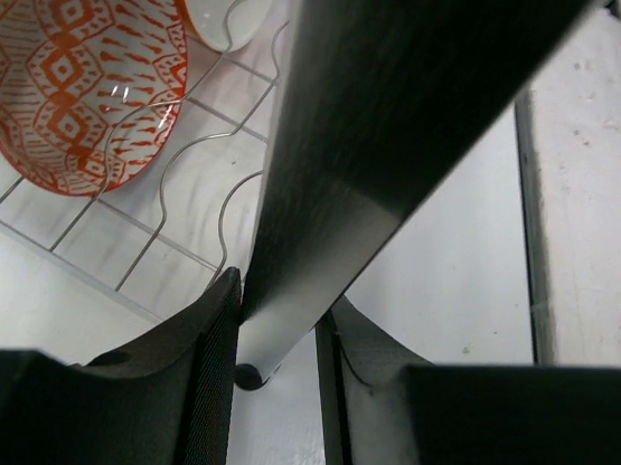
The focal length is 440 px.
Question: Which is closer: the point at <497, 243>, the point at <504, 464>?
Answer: the point at <504, 464>

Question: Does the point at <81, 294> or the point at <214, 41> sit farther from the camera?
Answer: the point at <214, 41>

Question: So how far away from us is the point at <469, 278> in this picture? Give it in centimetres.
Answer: 29.7 cm

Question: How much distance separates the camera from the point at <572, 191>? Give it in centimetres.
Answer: 33.8 cm

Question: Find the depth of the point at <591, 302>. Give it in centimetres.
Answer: 30.1 cm

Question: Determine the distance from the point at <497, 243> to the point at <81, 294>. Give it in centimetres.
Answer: 27.3 cm

